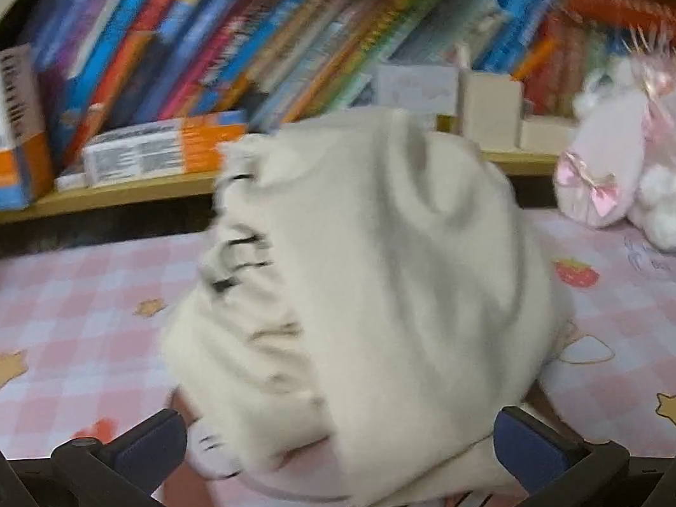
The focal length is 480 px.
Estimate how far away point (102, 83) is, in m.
0.370
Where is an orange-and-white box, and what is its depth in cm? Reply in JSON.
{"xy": [2, 100], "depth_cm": 29.4}
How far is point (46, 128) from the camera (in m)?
0.376
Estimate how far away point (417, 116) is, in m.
0.418
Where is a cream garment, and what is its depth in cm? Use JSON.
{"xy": [377, 296], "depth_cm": 17.6}
